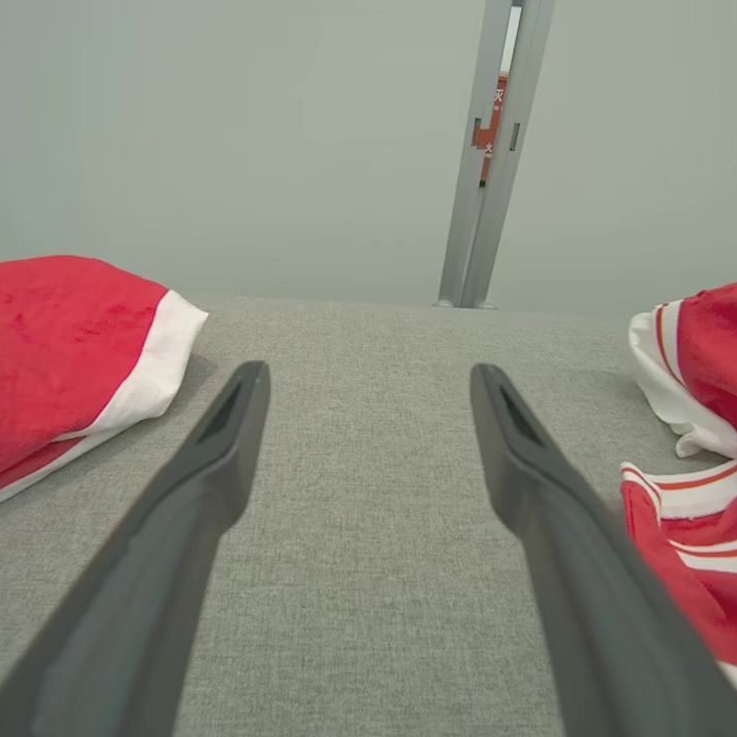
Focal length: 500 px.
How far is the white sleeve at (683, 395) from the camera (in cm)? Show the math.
True size ≈ 8.8 cm
Edges: (645, 313), (709, 449)
Size in pixels = √((709 − 645)² + (449 − 313)²) = 150 px
Distance = focal length × true size / size in pixels = 500 × 8.8 / 150 = 29.3 cm
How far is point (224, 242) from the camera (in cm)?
71.0
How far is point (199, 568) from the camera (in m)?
0.071
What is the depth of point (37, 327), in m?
0.279
